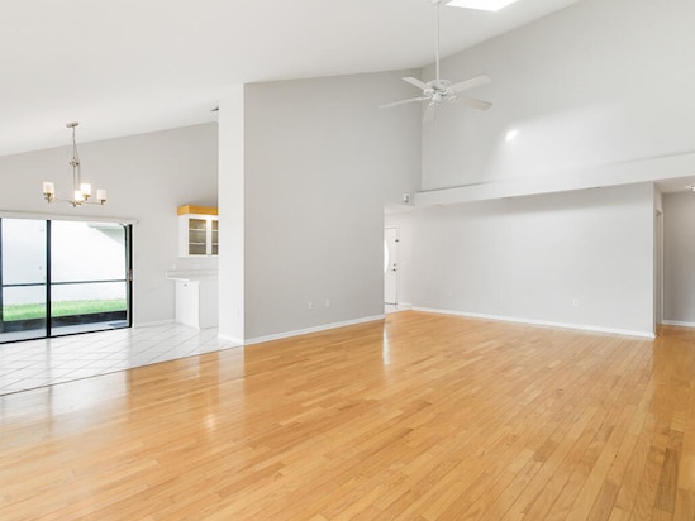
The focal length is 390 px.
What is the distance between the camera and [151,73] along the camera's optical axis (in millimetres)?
3865

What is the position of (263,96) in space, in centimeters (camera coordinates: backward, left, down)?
(-559, 121, -237)

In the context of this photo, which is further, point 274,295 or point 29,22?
point 274,295

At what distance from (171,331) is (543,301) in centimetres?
644

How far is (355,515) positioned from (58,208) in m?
6.51

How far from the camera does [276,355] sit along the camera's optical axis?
4870mm

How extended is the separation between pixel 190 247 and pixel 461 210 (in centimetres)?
543

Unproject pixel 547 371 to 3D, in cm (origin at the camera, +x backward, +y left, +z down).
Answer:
(-428, -217, 120)

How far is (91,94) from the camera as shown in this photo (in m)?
3.91

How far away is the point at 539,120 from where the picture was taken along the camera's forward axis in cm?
665

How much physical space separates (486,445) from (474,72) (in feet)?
23.2

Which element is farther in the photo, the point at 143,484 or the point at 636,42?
the point at 636,42

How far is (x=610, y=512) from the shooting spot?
194 cm

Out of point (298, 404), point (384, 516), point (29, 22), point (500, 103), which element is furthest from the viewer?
point (500, 103)

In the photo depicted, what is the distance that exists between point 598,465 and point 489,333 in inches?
156

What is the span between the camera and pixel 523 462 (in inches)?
95.4

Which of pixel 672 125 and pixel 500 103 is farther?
pixel 500 103

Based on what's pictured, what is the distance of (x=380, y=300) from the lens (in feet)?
24.4

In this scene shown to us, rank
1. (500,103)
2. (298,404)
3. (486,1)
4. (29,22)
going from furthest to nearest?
(500,103) → (486,1) → (298,404) → (29,22)

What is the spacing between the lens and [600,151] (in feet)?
19.7

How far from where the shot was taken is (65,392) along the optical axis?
359 centimetres

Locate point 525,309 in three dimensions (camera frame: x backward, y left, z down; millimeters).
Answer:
(-7190, -3257, 888)

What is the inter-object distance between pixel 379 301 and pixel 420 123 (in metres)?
3.89
